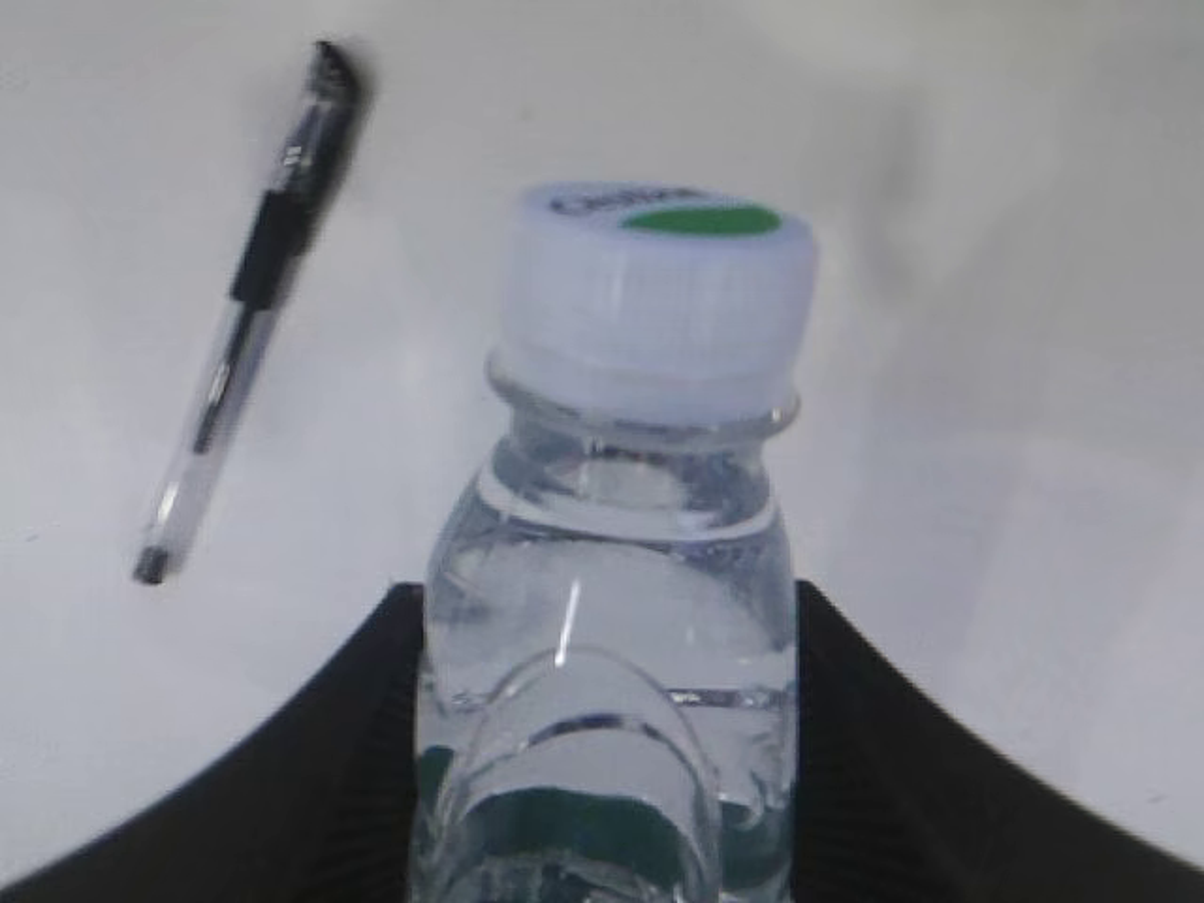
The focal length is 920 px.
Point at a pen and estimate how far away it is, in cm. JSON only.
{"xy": [307, 168], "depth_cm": 22.5}
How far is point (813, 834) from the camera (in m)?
0.093
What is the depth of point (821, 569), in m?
0.240
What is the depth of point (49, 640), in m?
0.261
